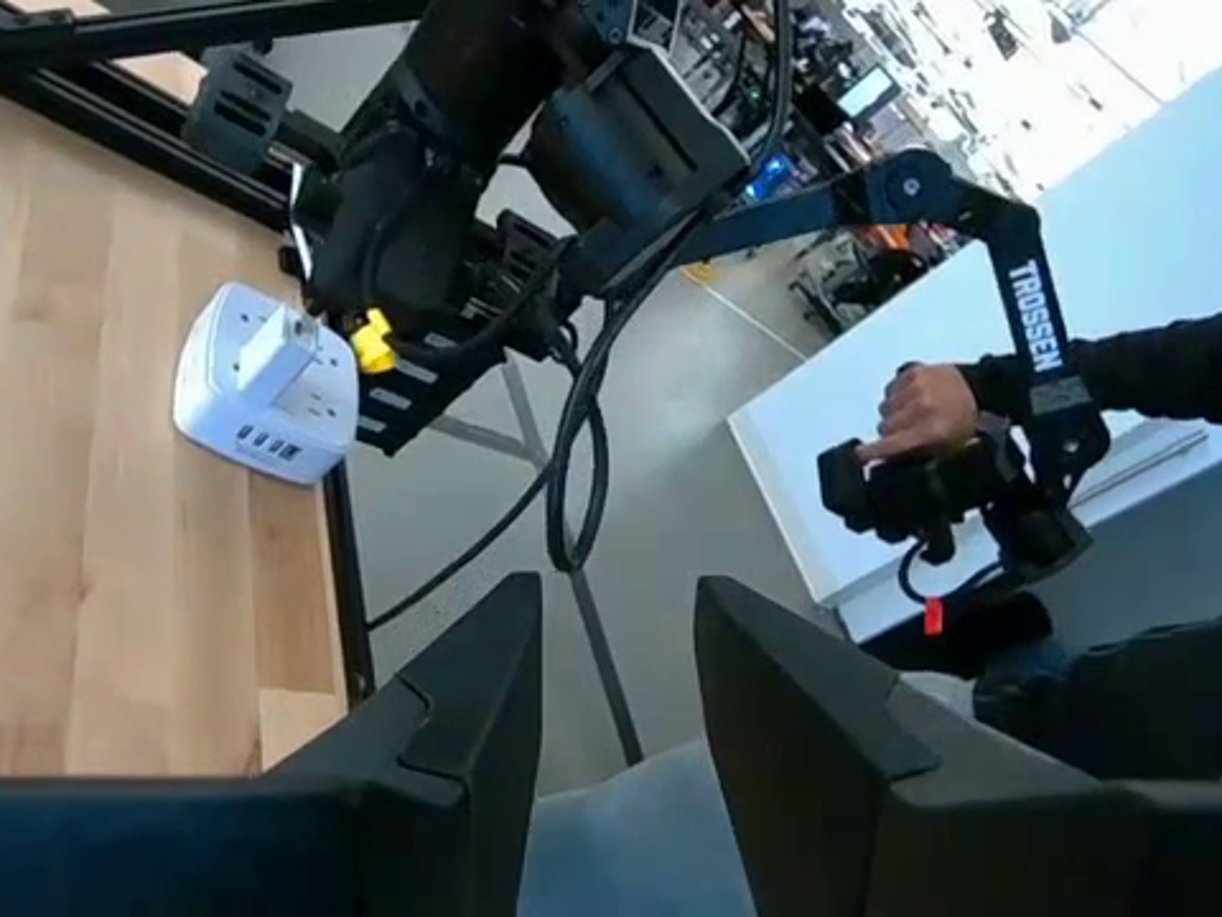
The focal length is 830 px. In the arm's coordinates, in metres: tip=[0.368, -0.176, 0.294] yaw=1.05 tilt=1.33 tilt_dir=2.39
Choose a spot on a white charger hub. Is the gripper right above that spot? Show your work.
White charger hub: at (268, 368)
Spot straight below the gripper: below the picture
Error right in the picture ~ -0.013 m
Error up in the picture ~ 0.313 m
Picture right, in the arm's axes = (cos(yaw), sin(yaw)) = (cos(1.05), sin(1.05)) = (0.498, 0.867)
Picture up, in the arm's axes = (-sin(yaw), cos(yaw)) = (-0.867, 0.498)
Move = error right * picture right + error up * picture up = -0.013 * (0.498, 0.867) + 0.313 * (-0.867, 0.498) = (-0.278, 0.145) m
Goal = tip + move = (0.368, -0.176) + (-0.278, 0.145) = (0.090, -0.031) m
Distance to move = sqrt((-0.278)**2 + 0.145**2) = 0.314 m
Lined up (within 0.02 m)? 0.314 >= 0.02, so no
